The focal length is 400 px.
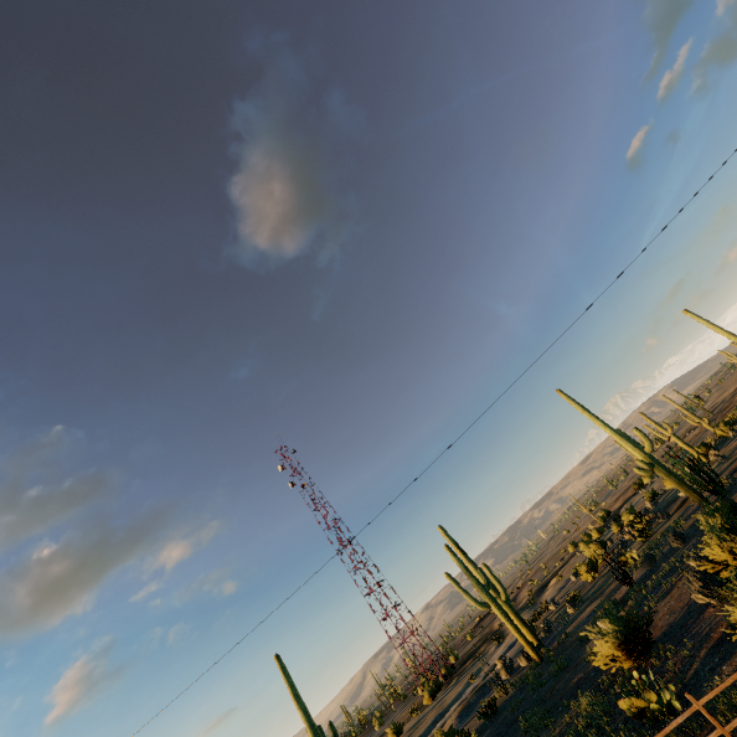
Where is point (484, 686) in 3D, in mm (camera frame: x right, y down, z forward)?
(8949, 24741, 30650)

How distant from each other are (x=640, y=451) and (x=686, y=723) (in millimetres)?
19078

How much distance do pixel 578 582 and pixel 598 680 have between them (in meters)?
30.0

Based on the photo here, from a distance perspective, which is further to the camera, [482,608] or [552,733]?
[482,608]

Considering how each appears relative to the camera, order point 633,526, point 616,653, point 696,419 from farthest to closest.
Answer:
point 696,419, point 633,526, point 616,653

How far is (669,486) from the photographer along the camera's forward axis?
41685 millimetres

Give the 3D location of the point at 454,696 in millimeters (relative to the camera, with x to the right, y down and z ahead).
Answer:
(9369, 35958, 43246)

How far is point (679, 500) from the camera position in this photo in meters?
34.0

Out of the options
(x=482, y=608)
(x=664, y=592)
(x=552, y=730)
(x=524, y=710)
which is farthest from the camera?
(x=482, y=608)

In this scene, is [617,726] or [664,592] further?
[664,592]

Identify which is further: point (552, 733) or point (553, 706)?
point (553, 706)

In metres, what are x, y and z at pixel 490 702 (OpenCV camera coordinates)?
(6.92, 19.07, 22.49)

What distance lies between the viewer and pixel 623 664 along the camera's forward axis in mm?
13264

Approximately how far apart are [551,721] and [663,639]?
212 inches

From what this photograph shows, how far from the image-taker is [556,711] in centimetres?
1556

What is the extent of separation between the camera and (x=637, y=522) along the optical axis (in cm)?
3720

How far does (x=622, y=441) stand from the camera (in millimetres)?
25087

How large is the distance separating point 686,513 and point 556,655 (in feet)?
45.8

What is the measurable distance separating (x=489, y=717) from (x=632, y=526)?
28128 mm

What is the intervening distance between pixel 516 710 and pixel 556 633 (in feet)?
32.4

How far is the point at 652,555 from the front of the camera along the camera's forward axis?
22.4 m

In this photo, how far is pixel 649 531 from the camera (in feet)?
101

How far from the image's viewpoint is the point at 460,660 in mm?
75661
